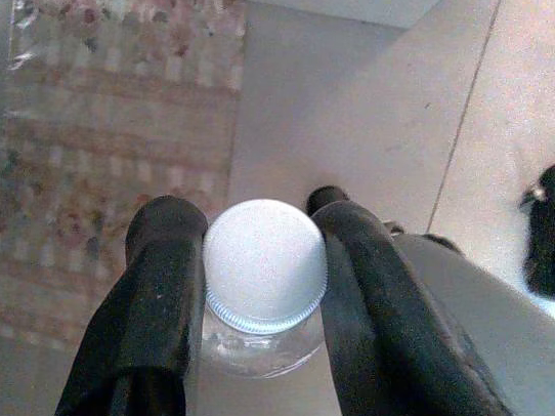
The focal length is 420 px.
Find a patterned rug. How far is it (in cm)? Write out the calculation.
Pixel: (123, 85)
Edges: (2, 158), (227, 179)
Apparent size = √((227 − 2)² + (179 − 158)²) = 226 px
True size ≈ 39.0 cm
Distance = focal length × true size / apparent size = 420 × 39.0 / 226 = 72.5 cm
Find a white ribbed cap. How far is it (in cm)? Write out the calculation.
Pixel: (264, 247)
Edges: (265, 200), (265, 333)
Apparent size = 333 − 200 = 133 px
True size ≈ 2.8 cm
Distance = focal length × true size / apparent size = 420 × 2.8 / 133 = 8.8 cm
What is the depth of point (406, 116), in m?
0.62
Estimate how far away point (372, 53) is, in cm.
60.9
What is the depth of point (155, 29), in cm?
64.4
